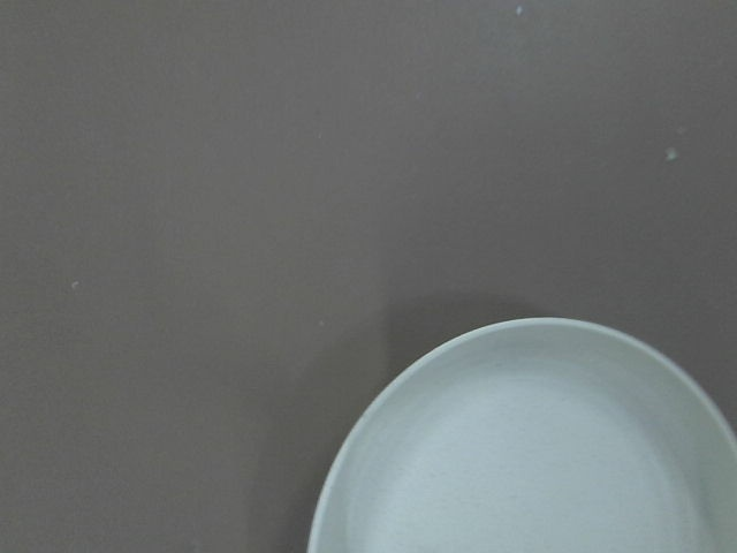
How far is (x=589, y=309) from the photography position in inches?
10.91

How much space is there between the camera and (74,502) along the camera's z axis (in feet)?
0.763

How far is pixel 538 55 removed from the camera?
288 mm

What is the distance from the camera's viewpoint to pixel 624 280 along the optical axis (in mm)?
281

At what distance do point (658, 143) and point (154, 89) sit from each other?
263 millimetres

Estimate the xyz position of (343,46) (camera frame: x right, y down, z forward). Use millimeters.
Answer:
(-13, -117, 270)

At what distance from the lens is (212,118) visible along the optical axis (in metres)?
0.257

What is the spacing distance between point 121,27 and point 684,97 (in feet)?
0.981

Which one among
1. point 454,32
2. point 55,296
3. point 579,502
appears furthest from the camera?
point 454,32

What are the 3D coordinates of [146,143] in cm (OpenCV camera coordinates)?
(-10.5, -6.4, 25.2)

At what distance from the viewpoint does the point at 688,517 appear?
26.7 centimetres

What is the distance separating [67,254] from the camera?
0.242 m

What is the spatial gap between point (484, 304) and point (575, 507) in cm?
10.7

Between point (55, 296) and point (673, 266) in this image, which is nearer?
point (55, 296)

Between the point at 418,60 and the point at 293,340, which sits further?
the point at 418,60

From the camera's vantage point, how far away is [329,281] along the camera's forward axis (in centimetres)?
25.7

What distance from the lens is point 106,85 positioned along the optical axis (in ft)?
0.826

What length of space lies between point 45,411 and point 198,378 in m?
0.066

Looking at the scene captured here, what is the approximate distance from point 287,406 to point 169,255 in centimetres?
8.9

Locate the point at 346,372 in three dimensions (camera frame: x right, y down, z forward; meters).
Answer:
(-0.011, 0.044, 0.255)

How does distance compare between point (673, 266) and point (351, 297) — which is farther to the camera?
point (673, 266)

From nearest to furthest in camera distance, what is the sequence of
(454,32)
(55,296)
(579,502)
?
(55,296) < (579,502) < (454,32)

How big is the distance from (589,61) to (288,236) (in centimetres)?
19.0
